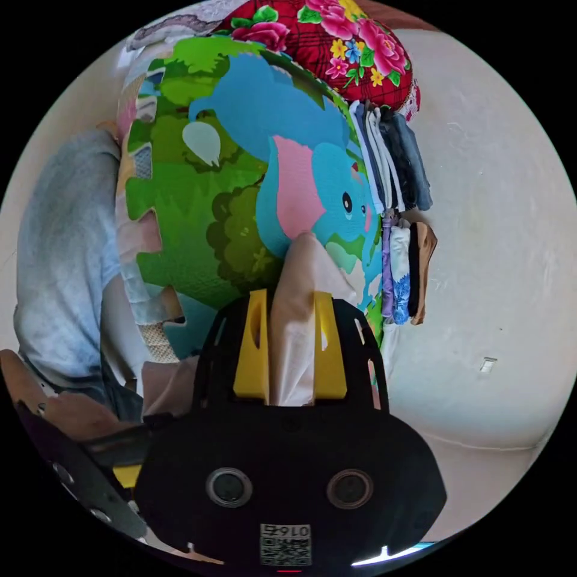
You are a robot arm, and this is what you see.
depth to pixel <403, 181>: 0.389 m
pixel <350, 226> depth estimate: 0.374 m
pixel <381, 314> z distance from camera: 0.639 m
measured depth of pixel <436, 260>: 0.684 m
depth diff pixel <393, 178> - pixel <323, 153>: 0.113 m
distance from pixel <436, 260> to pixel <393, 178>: 0.572 m
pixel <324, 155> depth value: 0.282 m
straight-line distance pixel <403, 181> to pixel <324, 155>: 0.307 m
